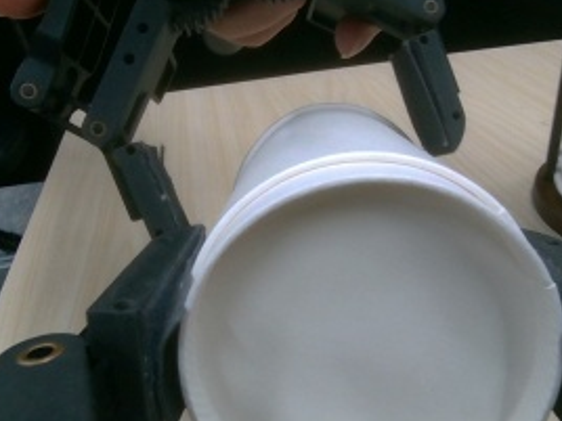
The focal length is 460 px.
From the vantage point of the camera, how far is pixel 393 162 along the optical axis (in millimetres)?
64

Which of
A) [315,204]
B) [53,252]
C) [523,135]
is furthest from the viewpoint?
[523,135]

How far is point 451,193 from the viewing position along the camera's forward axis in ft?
0.197

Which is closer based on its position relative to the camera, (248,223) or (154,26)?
(248,223)

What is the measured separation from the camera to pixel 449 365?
0.221 ft

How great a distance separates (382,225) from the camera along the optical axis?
0.210ft

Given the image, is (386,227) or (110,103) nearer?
(386,227)

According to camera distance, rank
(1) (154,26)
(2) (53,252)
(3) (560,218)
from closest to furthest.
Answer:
1. (1) (154,26)
2. (3) (560,218)
3. (2) (53,252)

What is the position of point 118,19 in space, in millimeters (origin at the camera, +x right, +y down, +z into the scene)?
(-53, -62, 154)

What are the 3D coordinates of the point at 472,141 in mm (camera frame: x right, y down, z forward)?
(146, -52, 338)

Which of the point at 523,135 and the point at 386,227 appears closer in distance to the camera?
the point at 386,227

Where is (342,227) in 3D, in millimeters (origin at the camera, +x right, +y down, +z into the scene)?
(9, 2, 64)

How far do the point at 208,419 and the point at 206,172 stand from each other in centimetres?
27.0

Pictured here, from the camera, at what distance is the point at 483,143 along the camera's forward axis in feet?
1.093

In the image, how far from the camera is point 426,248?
64 mm

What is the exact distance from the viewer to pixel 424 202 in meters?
0.062

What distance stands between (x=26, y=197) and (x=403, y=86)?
158.8 cm

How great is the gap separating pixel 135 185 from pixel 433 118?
0.097 meters

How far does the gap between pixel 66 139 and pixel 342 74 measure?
0.265 m

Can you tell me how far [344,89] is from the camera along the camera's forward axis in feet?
1.426

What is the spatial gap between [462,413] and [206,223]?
22.7cm

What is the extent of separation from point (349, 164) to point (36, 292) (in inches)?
9.26

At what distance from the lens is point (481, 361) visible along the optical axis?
0.220 feet
